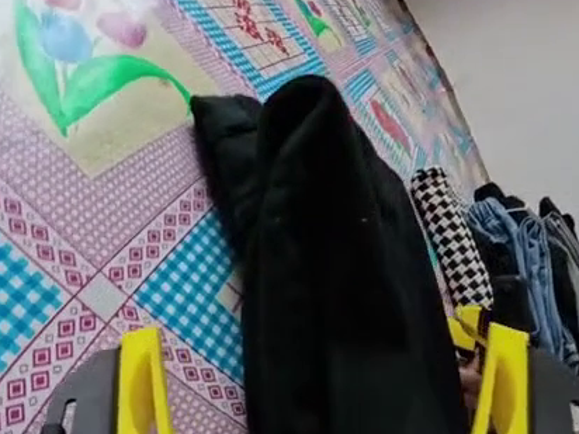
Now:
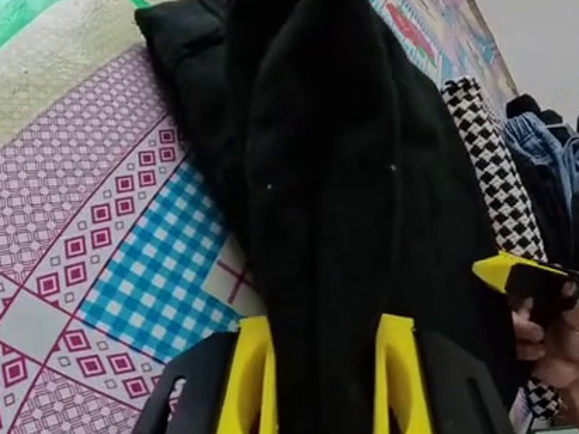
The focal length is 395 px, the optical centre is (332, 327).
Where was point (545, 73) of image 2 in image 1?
[521, 163]
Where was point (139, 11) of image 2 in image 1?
[193, 99]
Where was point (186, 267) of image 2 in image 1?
[205, 282]
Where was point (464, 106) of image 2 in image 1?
[431, 191]
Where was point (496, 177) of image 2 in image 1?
[457, 253]
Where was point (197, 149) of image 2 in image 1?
[221, 202]
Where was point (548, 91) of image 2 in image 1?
[519, 180]
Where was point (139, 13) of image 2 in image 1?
[193, 100]
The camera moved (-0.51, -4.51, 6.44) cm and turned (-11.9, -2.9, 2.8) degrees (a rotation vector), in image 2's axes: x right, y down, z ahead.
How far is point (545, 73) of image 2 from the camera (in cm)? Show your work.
In image 1: (521, 163)
Lens distortion: too large to triangulate
Depth ≈ 110.8 cm
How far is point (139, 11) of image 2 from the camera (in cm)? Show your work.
In image 1: (193, 99)
Lens distortion: too large to triangulate
Depth ≈ 14.5 cm
